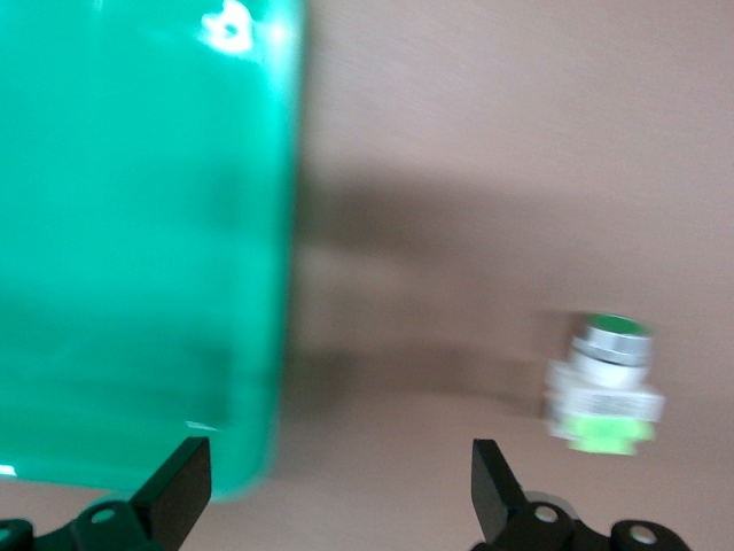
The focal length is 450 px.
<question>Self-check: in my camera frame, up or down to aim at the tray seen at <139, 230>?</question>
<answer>Up</answer>
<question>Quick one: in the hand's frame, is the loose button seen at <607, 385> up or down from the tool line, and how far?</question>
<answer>Up by 0.9 cm</answer>
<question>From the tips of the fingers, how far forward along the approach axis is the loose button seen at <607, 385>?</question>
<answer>About 4.6 cm</answer>
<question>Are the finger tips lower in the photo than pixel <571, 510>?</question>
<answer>No</answer>
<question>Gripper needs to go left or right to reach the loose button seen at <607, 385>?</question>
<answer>Right</answer>
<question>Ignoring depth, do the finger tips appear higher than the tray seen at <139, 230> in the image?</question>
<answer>No</answer>
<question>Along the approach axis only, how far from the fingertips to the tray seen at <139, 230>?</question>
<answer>About 5.4 cm</answer>
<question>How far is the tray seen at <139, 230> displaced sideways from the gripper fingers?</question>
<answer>Left by 10.0 cm</answer>
